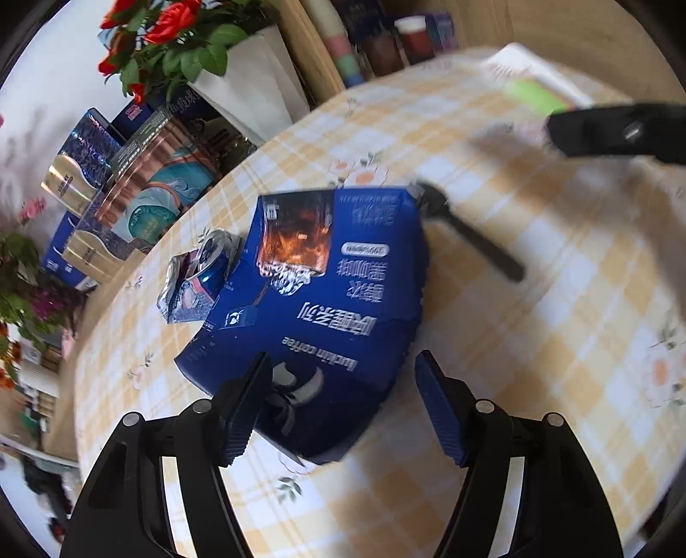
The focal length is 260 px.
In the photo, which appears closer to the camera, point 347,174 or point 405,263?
point 405,263

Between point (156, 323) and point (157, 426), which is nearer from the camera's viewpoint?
point (157, 426)

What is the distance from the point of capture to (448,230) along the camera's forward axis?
0.159 metres

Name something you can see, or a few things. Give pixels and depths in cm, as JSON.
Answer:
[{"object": "crumpled blue Luckin coffee box", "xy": [326, 300], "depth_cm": 14.7}, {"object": "checked tablecloth", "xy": [536, 343], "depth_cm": 10.7}, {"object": "black plastic spoon", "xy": [467, 231], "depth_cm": 15.2}, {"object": "crushed drink can", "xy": [197, 279], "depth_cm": 18.9}]

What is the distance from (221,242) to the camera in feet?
0.642

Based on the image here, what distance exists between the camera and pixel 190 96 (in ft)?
1.274

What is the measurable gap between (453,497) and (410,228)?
0.458ft

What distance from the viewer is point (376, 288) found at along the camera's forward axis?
0.136m

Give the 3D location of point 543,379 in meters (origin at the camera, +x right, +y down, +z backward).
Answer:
(0.101, 0.047, -0.097)

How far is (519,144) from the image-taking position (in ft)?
0.559

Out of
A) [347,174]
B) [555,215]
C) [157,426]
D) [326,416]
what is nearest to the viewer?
[157,426]

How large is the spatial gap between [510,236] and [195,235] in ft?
1.077

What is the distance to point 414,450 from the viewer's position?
0.107 m

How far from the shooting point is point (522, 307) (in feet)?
0.389

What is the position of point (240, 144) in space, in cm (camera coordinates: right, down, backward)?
(-20.3, -28.3, -45.1)

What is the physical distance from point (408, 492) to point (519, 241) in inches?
6.12

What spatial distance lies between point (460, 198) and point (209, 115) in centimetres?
58.4

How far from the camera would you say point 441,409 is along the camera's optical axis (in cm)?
7.8
